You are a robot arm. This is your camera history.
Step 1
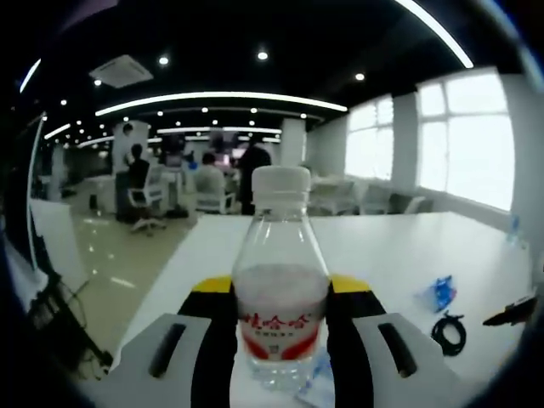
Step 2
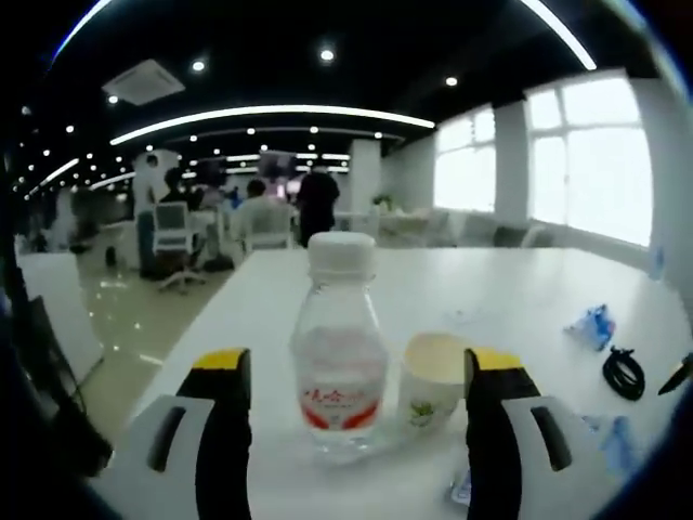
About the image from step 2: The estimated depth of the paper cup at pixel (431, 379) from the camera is 13.4 centimeters.
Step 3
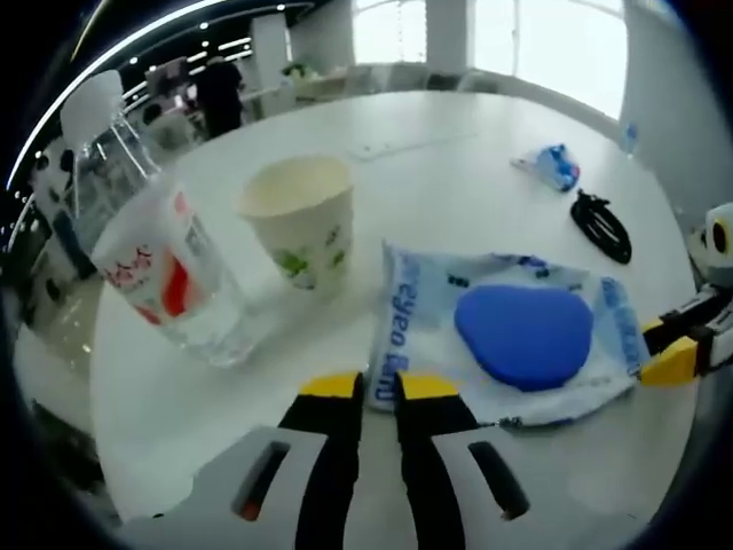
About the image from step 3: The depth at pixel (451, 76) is 171.6 centimeters.
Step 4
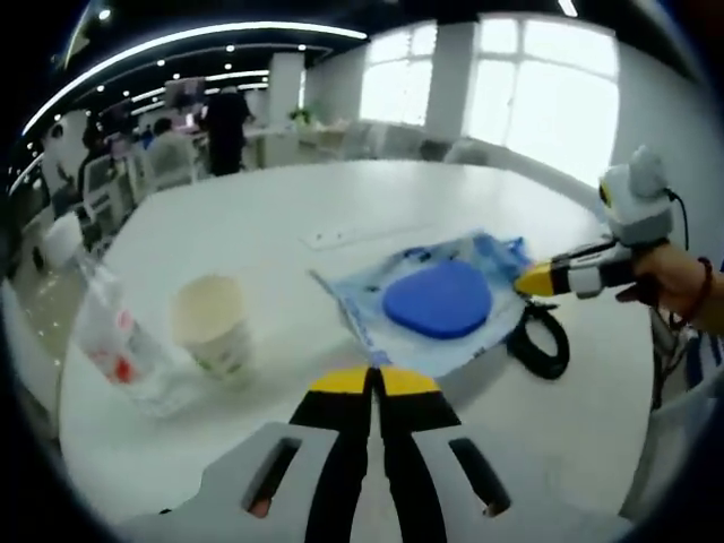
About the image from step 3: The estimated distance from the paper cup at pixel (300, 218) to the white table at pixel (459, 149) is 34.2 centimeters.
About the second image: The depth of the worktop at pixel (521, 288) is 50.5 centimeters.
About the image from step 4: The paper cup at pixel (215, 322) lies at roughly 13.3 centimeters from the camera.
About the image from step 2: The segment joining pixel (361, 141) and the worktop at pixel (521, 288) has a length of 564.1 centimeters.
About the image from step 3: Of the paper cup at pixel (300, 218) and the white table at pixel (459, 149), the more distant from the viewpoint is the white table.
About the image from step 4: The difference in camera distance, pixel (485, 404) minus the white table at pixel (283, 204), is -32.3 centimeters.
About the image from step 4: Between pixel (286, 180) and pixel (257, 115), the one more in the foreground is pixel (286, 180).
